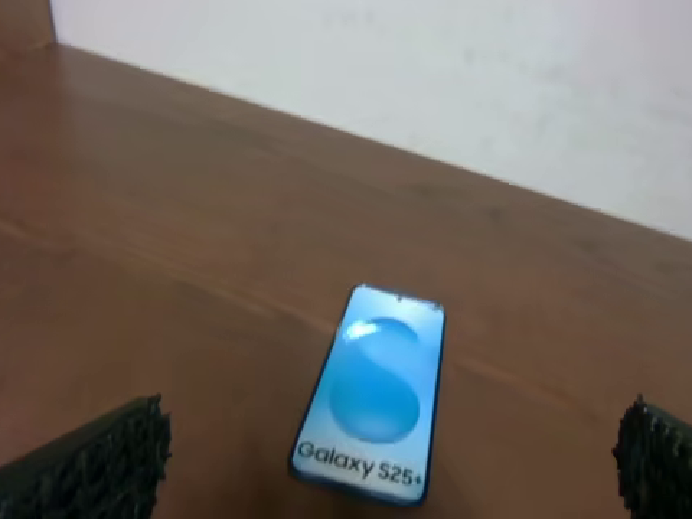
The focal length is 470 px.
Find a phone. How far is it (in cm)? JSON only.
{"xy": [375, 397], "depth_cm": 28.6}
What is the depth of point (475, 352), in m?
0.349
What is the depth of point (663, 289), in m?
0.491
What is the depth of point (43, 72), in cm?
54.0
